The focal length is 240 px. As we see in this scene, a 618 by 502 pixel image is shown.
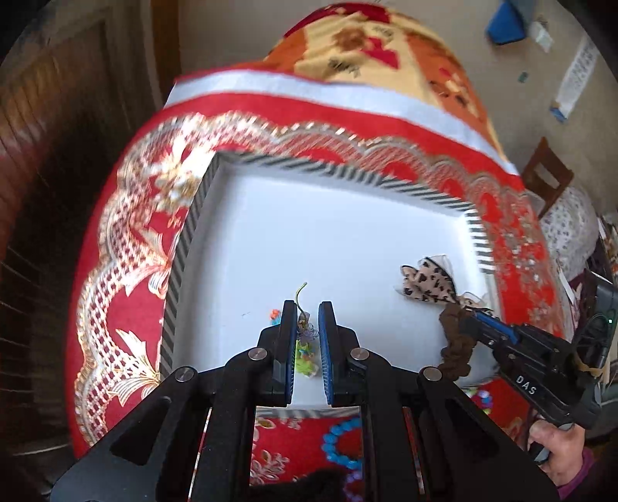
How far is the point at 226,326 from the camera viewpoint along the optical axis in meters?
0.18

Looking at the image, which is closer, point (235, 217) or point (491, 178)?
point (235, 217)

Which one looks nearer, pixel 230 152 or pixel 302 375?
pixel 302 375

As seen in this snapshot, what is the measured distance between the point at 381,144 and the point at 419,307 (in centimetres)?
20.6

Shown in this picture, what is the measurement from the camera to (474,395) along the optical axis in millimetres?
181

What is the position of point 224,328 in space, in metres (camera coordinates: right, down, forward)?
(-0.065, 0.061, 0.176)

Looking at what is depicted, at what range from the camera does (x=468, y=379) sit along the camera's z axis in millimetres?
191

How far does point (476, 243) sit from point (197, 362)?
0.34 meters

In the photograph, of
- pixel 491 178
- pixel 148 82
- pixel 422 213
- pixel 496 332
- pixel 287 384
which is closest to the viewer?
pixel 287 384

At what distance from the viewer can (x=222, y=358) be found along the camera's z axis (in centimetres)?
16.5

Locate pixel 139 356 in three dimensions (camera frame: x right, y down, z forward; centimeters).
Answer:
(-14.0, 8.7, 15.1)

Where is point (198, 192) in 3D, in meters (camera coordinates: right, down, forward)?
(-0.093, -0.052, 0.186)

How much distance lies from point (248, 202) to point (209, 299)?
104 mm

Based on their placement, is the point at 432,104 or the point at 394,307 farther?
the point at 432,104

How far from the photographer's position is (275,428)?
0.15 metres

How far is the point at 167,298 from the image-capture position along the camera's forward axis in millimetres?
144

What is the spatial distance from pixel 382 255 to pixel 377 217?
0.05 metres

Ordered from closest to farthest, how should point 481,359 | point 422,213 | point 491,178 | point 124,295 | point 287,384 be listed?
point 287,384 → point 124,295 → point 481,359 → point 422,213 → point 491,178

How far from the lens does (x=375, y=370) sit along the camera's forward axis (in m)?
0.07

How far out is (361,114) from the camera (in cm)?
28.1

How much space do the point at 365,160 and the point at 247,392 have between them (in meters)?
0.27

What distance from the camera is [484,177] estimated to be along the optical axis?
0.33m

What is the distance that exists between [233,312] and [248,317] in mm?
14
